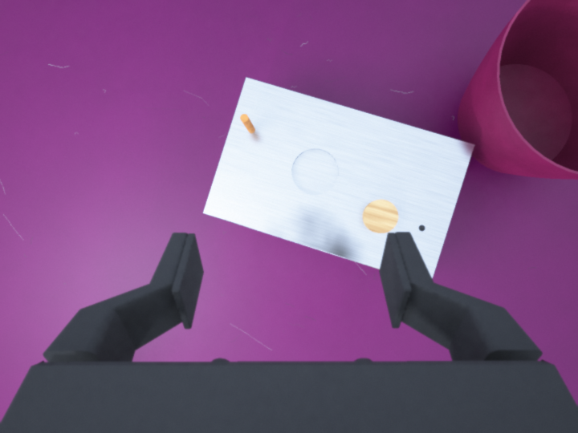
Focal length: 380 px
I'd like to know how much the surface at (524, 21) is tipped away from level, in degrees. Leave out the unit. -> 82
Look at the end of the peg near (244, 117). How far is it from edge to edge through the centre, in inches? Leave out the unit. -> 0.2
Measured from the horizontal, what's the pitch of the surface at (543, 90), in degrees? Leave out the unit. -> 0
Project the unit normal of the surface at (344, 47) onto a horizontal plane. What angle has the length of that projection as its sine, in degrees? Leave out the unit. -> 0
